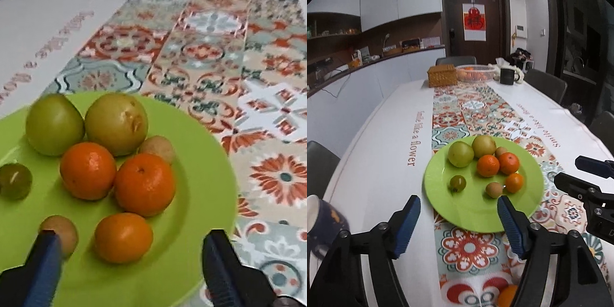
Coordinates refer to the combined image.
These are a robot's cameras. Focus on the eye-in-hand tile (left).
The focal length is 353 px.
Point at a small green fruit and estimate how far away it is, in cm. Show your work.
Position in the image: (14, 180)
Edges: (11, 201), (15, 162)
Apparent span = sqrt((15 - 11)^2 + (201 - 162)^2) = 39 px
Actual span: about 2.8 cm
Distance = focal length * actual span / apparent span = 353 * 2.8 / 39 = 25.3 cm
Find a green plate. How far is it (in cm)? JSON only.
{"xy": [173, 299], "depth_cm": 17.6}
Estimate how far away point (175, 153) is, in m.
0.264
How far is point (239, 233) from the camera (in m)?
0.226
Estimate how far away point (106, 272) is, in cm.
20.5
